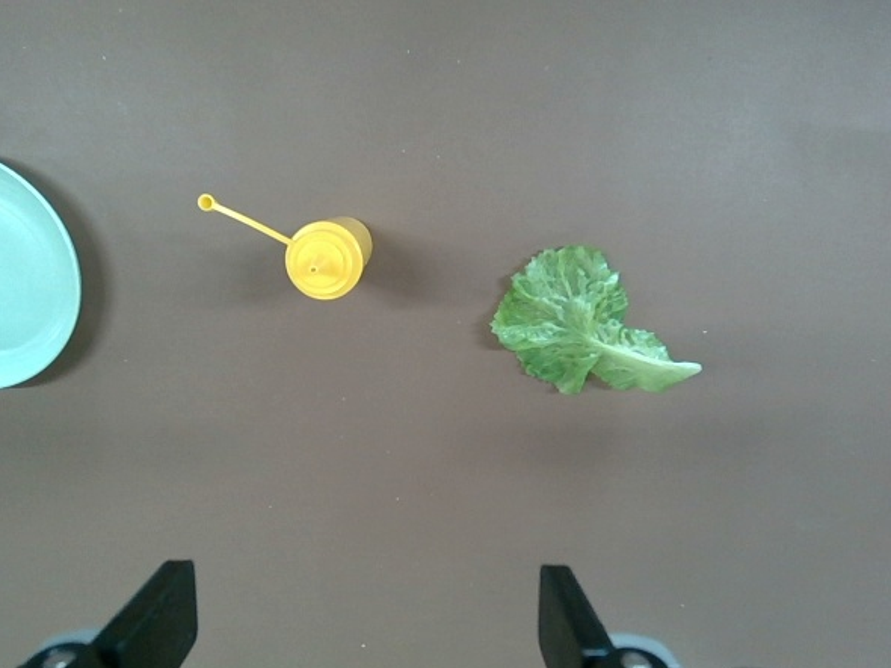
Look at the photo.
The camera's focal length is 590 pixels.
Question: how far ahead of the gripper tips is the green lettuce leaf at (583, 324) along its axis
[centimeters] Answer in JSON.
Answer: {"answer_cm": 33.1}

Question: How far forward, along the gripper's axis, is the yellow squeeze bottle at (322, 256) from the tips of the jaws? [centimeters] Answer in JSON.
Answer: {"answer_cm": 19.5}

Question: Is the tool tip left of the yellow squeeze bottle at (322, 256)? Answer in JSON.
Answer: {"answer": false}

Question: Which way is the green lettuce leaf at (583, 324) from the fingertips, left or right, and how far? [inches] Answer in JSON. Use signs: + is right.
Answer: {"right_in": 6.2}

